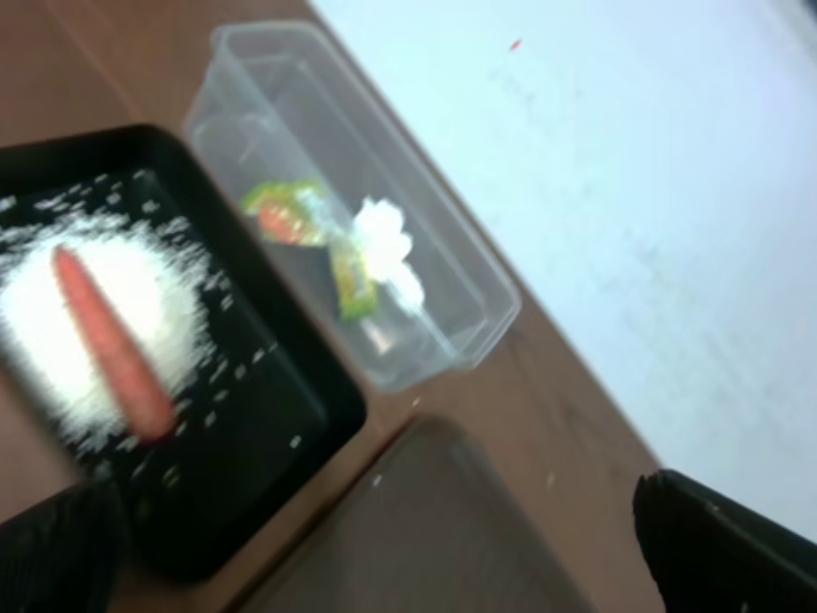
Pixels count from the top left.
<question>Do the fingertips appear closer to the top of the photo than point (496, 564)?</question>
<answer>yes</answer>
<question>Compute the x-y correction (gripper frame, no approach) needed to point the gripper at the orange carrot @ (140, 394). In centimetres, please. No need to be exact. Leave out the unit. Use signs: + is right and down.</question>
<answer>-14, 12</answer>
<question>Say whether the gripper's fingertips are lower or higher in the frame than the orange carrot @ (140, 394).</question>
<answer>lower</answer>
